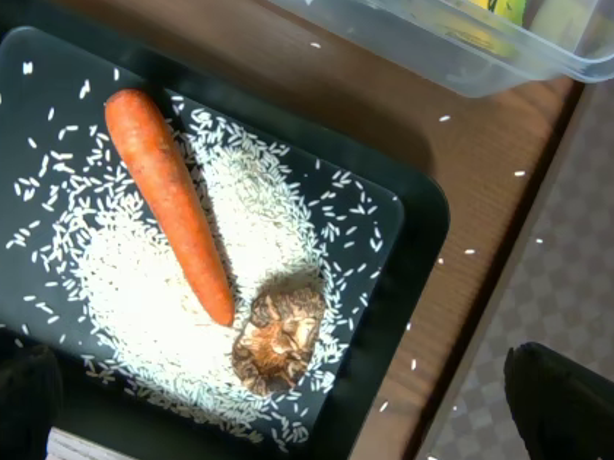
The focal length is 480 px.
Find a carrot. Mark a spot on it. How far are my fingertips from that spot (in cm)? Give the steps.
Where the fingertips would meet: pixel (279, 370), depth ≈ 9.5 cm
Carrot: pixel (146, 149), depth ≈ 24.0 cm
Ahead = object depth - fingertip depth = 24.0 - 9.5 = 14.5 cm
Right of the fingertips ≈ -6.9 cm
Down from the fingertips ≈ -6.0 cm
Distance = sqrt(ahead^2 + right^2 + down^2) = sqrt(14.5^2 + (-6.9)^2 + (-6.0)^2) = 17.1 cm
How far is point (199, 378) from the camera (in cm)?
27.0
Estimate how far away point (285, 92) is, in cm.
27.6
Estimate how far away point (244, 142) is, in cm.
27.0
